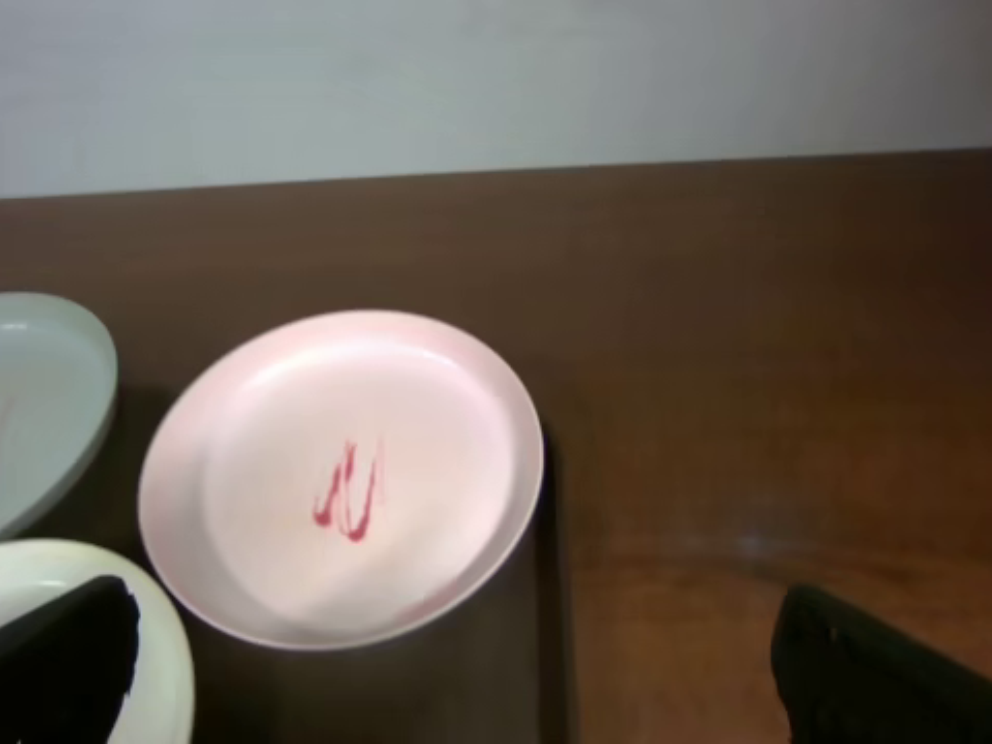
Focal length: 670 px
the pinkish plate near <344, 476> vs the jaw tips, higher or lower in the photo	higher
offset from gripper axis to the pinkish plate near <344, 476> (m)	0.053 left, 0.112 down
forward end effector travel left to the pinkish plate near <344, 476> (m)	0.204
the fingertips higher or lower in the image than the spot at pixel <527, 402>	lower
